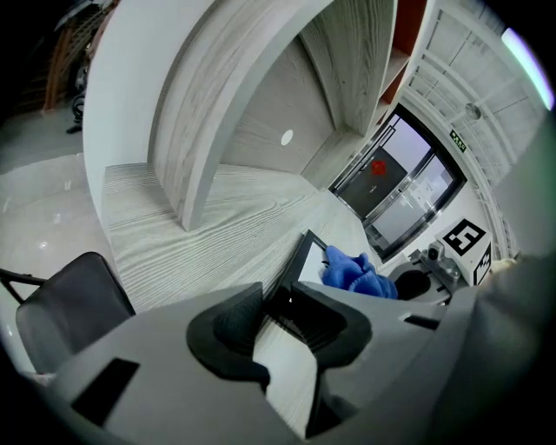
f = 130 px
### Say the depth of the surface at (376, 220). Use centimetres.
Maybe 221.1 cm.

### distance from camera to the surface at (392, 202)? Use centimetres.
Its depth is about 198.2 cm.

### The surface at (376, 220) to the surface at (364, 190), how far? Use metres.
About 0.629 m, straight-line.

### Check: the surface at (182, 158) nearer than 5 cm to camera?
Nope.

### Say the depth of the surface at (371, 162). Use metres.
Somewhere near 2.034 m.

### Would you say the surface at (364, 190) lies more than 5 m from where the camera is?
Nope.

